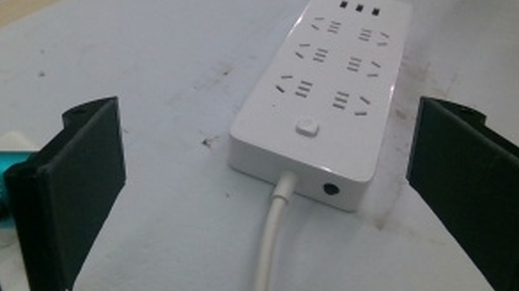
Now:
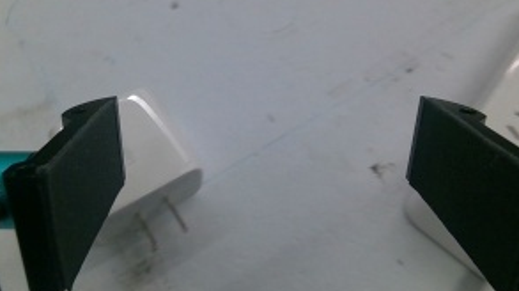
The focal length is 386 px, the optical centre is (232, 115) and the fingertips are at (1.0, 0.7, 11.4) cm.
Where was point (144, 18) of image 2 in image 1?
[17, 89]
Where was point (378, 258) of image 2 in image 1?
[212, 197]
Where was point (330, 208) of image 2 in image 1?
[175, 177]
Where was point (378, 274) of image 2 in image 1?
[213, 207]
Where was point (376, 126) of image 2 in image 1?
[204, 116]
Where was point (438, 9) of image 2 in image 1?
[244, 28]
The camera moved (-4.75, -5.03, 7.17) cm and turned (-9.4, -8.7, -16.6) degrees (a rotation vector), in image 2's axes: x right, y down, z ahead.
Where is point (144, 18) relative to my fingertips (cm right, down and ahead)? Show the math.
Match in image 1: (17, 89)
Lens distortion: small
Corrected for the turn = (17, 89) rotated by (9.4, 8.7, 16.6) degrees = (106, -22)
Shift in y = -22 - 18 = -40 px
Pixels from centre = -22 - 115 = -137 px
Depth = (focal length × move down - pixels from centre × move ahead) / shift = (386 × (-5.03) - (-137) × 7.17) / (-40) = (-1941.58 - (-982.29)) / (-40) = -959.29 / (-40) = 24.0 cm
Right of the camera = (x - centre x) × depth / focal length = (144 - 232) × 24.0 / 386 = -5.5 cm
Down from the camera = (y - centre y) × depth / focal length = (18 - 115) × 24.0 / 386 = -6.0 cm
From the fingertips = (right, down, depth) - fingertips = (-5.5, -6.0, 24.0) - (1.0, 0.7, 11.4) = (-6.5, -6.7, 12.6) cm
Would the fingertips close on that exact spot? no
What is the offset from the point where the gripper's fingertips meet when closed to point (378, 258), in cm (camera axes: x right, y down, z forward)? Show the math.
Match in image 1: (212, 197)
Lens distortion: small
Corrected for the turn = (212, 197) rotated by (9.4, 8.7, 16.6) degrees = (257, 133)
Shift in y = 133 - 258 = -125 px
Pixels from centre = 133 - 115 = 18 px
Depth = (focal length × move down - pixels from centre × move ahead) / shift = (386 × (-5.03) - 18 × 7.17) / (-125) = (-1941.58 - 129.06) / (-125) = -2070.64 / (-125) = 16.6 cm
Right of the camera = (x - centre x) × depth / focal length = (378 - 232) × 16.6 / 386 = 6.3 cm
Down from the camera = (y - centre y) × depth / focal length = (258 - 115) × 16.6 / 386 = 6.1 cm
From the fingertips = (right, down, depth) - fingertips = (6.3, 6.1, 16.6) - (1.0, 0.7, 11.4) = (5.3, 5.4, 5.2) cm
Would the fingertips close on that exact spot? no
